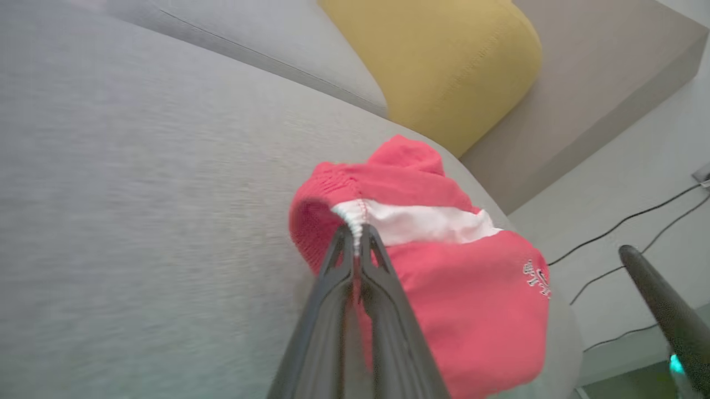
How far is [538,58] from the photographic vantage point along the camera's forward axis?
0.688m

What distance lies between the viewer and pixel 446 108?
68.5 cm

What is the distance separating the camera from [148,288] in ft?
0.352

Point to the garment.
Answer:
[455, 299]

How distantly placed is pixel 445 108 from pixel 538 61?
0.941ft

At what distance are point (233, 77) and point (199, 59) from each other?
0.031 m

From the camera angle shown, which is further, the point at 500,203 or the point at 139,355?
the point at 500,203

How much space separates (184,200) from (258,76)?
0.200m

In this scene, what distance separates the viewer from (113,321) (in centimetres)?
9.5

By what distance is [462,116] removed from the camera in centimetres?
71.9

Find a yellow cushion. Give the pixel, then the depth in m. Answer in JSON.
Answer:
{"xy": [444, 61], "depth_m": 0.642}

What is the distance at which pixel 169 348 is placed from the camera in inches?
3.97

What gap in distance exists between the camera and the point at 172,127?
164mm

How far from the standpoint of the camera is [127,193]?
0.124 meters

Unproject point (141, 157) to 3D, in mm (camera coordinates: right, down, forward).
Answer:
(-112, -28, 139)

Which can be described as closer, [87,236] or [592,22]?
[87,236]

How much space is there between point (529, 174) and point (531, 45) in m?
0.341

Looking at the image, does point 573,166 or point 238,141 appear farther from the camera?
point 573,166

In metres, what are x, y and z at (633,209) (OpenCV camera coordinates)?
(0.866, -0.007, 0.806)
